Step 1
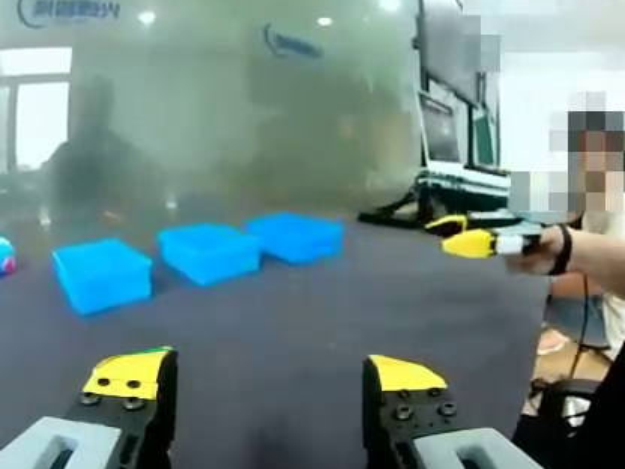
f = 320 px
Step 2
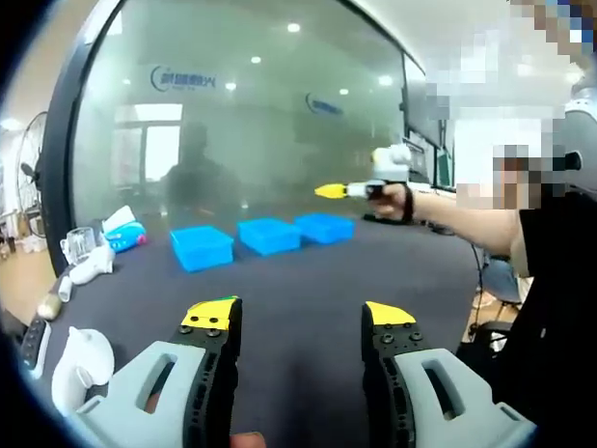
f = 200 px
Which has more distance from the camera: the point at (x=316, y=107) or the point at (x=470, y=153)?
The point at (x=470, y=153).
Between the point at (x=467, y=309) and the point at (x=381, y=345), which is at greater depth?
The point at (x=467, y=309).
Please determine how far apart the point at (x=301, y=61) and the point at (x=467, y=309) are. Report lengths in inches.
Roughly 40.1 inches.
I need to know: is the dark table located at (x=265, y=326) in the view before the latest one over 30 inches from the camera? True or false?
False.
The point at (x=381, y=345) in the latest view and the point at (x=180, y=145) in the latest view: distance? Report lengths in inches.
Roughly 27.2 inches.
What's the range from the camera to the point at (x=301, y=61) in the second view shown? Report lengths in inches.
Roughly 27.6 inches.
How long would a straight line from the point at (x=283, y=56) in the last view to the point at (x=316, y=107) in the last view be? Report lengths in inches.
Roughly 11.3 inches.
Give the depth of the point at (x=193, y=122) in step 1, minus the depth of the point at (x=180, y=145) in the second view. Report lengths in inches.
4.8 inches.
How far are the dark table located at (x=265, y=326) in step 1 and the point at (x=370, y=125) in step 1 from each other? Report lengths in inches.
Roughly 38.8 inches.
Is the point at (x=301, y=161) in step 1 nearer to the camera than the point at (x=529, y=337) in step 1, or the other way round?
The point at (x=529, y=337) in step 1.
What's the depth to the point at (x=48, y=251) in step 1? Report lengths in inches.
Roughly 18.8 inches.
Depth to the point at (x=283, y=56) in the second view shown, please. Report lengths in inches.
Roughly 25.5 inches.
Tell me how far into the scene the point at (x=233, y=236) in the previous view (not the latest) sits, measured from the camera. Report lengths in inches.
Roughly 21.5 inches.
